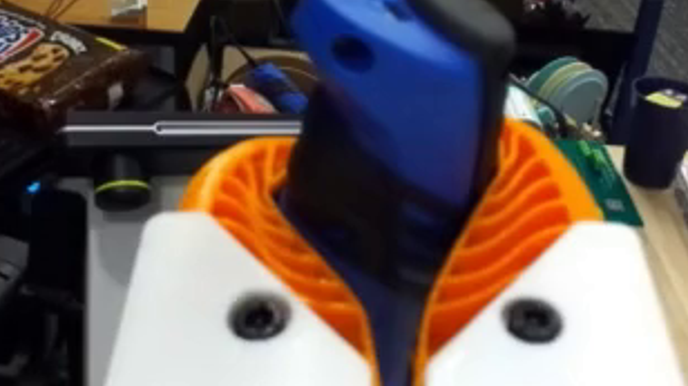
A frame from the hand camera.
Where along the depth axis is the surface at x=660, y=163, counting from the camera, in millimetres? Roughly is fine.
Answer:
Around 885 millimetres.
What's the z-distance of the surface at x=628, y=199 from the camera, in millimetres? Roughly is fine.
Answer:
Around 872 millimetres.
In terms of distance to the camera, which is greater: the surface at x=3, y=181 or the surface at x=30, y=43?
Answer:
The surface at x=30, y=43.
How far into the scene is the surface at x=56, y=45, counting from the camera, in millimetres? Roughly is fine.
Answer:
Around 967 millimetres.
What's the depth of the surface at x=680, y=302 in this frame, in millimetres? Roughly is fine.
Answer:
Around 736 millimetres.
